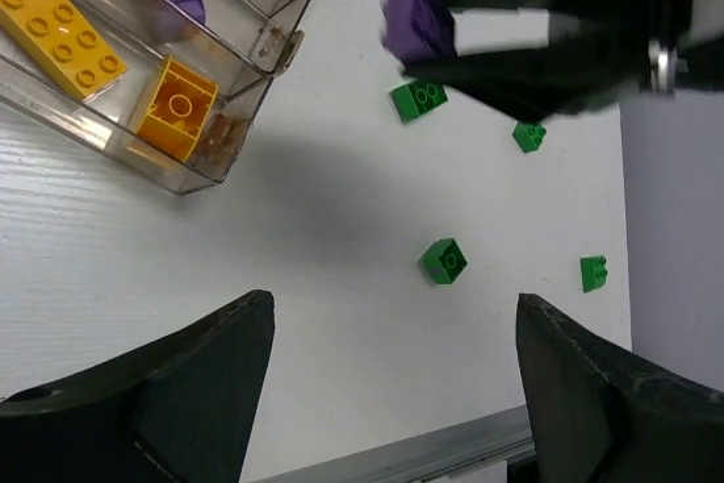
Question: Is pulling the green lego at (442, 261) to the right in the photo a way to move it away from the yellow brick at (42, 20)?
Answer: yes

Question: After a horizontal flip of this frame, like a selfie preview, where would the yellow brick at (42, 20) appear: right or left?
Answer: right

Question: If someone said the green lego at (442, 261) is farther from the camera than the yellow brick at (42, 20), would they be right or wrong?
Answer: right

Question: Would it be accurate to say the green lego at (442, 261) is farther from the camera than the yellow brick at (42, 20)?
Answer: yes

